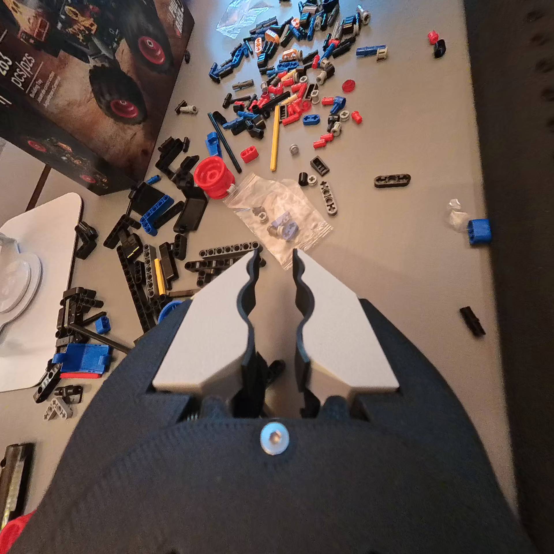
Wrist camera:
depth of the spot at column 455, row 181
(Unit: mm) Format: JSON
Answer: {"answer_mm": 153}
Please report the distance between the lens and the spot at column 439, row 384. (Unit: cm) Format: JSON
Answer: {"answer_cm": 6.3}
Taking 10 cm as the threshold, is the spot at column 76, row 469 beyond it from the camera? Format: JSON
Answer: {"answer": false}
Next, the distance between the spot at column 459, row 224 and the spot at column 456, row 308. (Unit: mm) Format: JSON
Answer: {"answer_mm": 53}
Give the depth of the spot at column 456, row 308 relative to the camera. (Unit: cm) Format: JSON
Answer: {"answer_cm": 13.4}
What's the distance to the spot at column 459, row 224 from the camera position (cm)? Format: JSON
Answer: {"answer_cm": 14.4}
